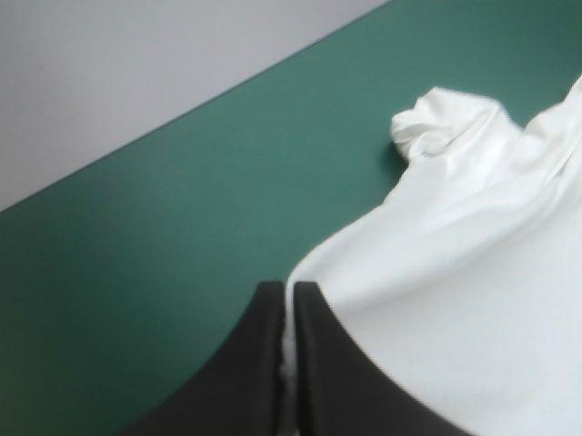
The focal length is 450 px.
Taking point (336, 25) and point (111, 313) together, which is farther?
point (336, 25)

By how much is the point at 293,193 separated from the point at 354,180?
0.071 m

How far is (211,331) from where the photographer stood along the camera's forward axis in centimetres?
43.2

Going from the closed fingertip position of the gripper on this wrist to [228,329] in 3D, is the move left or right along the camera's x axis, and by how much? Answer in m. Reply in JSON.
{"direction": "left", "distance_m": 0.058}

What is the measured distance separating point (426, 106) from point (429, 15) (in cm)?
17.1

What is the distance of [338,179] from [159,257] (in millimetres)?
211

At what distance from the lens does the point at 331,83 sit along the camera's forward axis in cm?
56.9

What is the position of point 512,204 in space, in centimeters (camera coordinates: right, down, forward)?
(23.2, 1.0, 46.7)

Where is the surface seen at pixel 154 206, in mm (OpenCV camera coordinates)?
(-145, 12, 492)

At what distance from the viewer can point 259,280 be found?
455 mm

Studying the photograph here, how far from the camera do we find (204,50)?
0.597 meters

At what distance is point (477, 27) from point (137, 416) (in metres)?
0.610

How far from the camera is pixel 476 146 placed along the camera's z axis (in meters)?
0.501

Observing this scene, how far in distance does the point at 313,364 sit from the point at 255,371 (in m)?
0.011

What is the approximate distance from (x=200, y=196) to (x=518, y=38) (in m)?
0.466

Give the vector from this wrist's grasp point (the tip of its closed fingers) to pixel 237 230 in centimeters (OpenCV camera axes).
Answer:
(-5.5, 0.6, 35.9)

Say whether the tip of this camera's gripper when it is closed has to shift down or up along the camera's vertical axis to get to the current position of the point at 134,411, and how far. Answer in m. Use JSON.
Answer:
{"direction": "down", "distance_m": 0.160}

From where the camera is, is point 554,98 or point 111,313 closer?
point 111,313

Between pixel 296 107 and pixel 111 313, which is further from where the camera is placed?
pixel 296 107

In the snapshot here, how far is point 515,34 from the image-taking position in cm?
60.5

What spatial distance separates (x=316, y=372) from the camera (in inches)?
3.02

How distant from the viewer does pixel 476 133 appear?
50.2cm

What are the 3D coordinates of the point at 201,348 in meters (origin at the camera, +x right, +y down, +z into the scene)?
(-0.081, 0.144, 0.426)

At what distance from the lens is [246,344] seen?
85mm

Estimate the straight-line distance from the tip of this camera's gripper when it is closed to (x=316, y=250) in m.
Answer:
0.341
